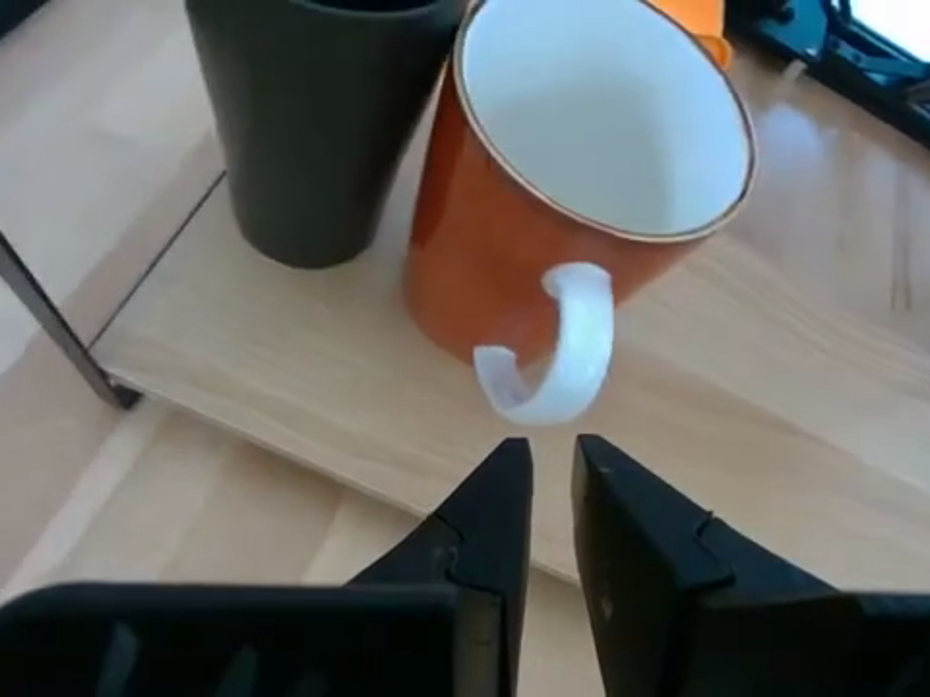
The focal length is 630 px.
Which way, right or left in the image, would the white handle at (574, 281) be shoved if the matte black handleless tumbler were pushed straight into it?
(A) right
(B) left
A
In a y-up frame laid over the photo, is the y component of the offset vector from the matte black handleless tumbler toward the orange cup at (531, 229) positive or negative?
(A) negative
(B) positive
A
Treated as a south-up map, would the white handle lie to the south of the matte black handleless tumbler?
(A) yes
(B) no
B
If the matte black handleless tumbler were nudged slightly to the right in the image, would the gap between it and the orange cup in the photo shrink?
(A) yes
(B) no
A
